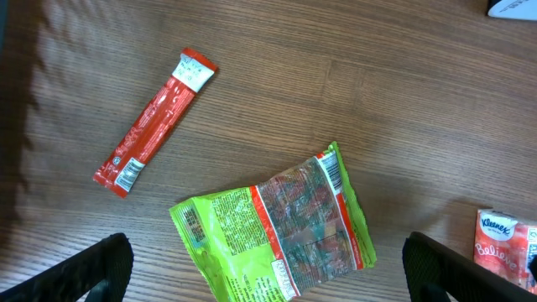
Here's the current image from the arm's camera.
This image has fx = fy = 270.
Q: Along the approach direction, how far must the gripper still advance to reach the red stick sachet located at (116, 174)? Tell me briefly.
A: About 14.5 cm along the axis.
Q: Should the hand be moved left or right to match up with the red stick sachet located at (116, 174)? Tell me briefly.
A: Left, no doubt.
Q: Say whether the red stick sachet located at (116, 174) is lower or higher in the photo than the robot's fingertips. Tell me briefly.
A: The red stick sachet located at (116, 174) is higher in the photo.
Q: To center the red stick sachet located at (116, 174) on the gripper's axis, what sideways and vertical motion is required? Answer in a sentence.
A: It's 14.2 cm to the left and 5.8 cm down.
